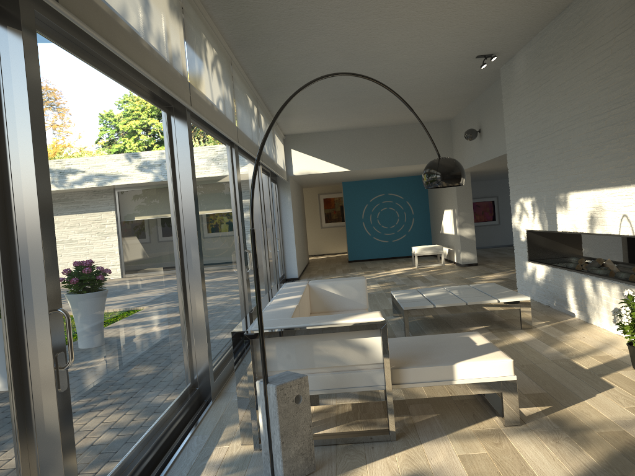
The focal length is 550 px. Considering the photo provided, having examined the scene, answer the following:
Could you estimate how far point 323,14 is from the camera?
4917mm

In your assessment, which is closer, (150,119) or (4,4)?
(4,4)

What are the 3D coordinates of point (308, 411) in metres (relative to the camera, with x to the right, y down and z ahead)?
(-0.04, 0.87, 2.66)

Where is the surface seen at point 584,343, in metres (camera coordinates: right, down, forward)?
(2.24, 0.95, 4.61)

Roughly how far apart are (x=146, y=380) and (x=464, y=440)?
1744 mm

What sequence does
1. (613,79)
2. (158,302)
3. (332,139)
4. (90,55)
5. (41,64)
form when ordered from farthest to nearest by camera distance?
(332,139) → (613,79) → (158,302) → (90,55) → (41,64)

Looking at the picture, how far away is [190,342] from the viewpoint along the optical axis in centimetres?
389

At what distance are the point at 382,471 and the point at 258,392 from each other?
70 centimetres

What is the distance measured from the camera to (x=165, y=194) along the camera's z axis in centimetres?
366

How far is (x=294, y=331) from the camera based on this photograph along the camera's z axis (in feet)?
9.71

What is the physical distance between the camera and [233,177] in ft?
18.6

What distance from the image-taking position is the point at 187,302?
3884 mm

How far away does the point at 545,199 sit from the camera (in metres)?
6.21

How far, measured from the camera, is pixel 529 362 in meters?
4.19

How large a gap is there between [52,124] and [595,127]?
14.7 feet

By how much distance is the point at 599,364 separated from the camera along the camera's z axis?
13.2 ft

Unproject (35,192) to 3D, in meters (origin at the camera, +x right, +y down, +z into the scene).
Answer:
(-1.03, -0.14, 2.00)

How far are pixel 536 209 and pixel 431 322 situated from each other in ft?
6.22

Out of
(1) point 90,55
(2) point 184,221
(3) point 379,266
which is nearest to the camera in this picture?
(1) point 90,55

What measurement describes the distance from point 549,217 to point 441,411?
3.57 meters

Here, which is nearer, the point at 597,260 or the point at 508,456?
the point at 508,456

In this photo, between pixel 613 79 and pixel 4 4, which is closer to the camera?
pixel 4 4

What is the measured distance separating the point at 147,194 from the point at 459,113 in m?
8.39
